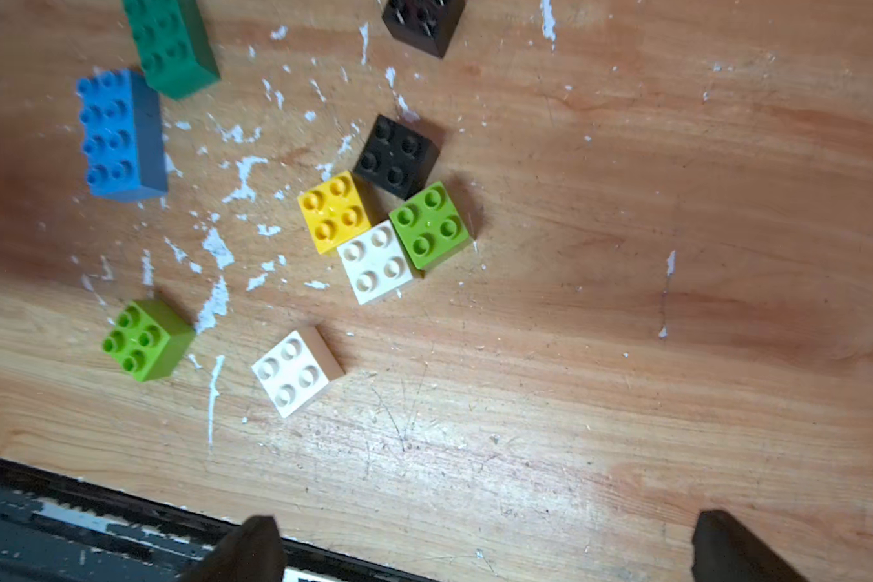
I'm about to grab the yellow brick at (334, 210). How wide is it? 3.2 centimeters
What's the depth of the blue brick at (123, 148) in this frame? 24.2 centimeters
How far is the yellow brick at (334, 210) from where the picture was taken? 22.9 centimeters
